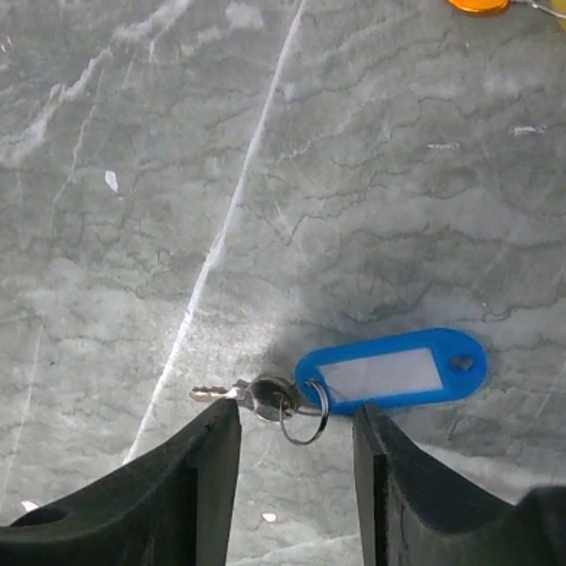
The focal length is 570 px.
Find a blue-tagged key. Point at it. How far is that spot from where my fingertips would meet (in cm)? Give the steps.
Where the fingertips would meet: at (306, 406), depth ≈ 14.9 cm
Blue-tagged key: at (428, 367), depth ≈ 13.9 cm
Forward = object depth - fingertip depth = 13.9 - 14.9 = -1.0 cm
Right of the fingertips ≈ 3.0 cm
Down from the fingertips ≈ -1.1 cm
Total distance = √(forward² + right² + down²) = √((-1.0)² + 3.0² + (-1.1)²) = 3.3 cm
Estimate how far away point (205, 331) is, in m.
0.159
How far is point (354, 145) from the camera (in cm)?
12.9
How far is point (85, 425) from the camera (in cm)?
18.6
